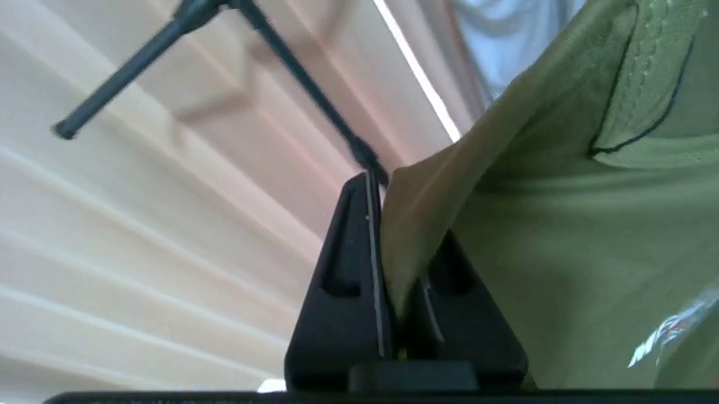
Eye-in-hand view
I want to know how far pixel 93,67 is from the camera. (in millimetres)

It's about 559 mm away.

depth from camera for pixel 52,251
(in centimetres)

Close to 78.5 cm.

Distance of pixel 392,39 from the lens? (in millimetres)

It's about 644 mm away.

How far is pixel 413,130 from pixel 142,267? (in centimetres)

Roughly 70.8 cm.

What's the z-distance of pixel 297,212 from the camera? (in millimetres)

Depth: 848 mm.

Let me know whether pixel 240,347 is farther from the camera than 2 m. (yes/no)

No.

